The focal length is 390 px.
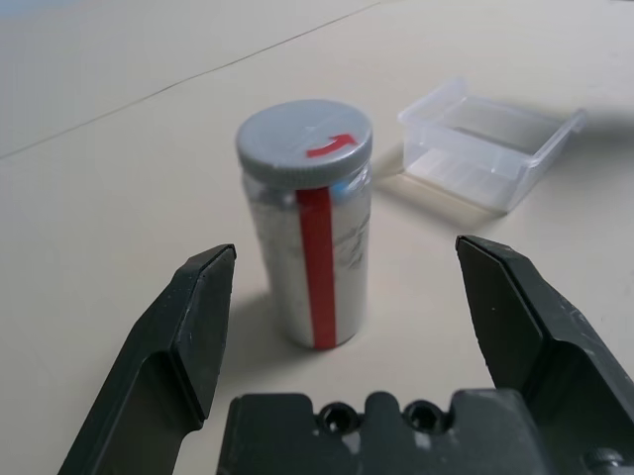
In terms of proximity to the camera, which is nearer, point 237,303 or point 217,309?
point 217,309

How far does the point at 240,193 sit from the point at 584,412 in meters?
0.260

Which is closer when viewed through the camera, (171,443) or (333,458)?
(333,458)

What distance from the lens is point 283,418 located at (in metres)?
0.062

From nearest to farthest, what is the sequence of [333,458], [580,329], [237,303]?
1. [333,458]
2. [580,329]
3. [237,303]

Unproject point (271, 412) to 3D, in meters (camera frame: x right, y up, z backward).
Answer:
(-0.008, -0.028, -0.063)

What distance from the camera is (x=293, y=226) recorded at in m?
0.142

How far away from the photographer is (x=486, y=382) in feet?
0.625

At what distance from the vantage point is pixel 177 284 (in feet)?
0.307

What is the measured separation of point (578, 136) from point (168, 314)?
1.283ft

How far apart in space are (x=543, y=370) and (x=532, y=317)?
1.1cm

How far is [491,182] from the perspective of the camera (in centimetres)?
28.1

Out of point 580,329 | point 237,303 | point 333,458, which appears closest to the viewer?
point 333,458

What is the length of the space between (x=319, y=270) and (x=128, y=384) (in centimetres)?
9.7

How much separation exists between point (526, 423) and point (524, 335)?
2.9 centimetres

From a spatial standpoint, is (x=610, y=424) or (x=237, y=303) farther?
(x=237, y=303)

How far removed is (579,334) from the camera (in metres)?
0.076

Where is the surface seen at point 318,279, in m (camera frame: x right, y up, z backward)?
(0.000, -0.017, -0.163)

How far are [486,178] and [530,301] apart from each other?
222 millimetres

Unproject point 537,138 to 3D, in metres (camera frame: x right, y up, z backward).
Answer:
(0.193, 0.089, -0.342)

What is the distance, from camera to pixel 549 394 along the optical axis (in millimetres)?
79

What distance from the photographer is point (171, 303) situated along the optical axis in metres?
0.088

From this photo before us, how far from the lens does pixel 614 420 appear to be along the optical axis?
0.065 m
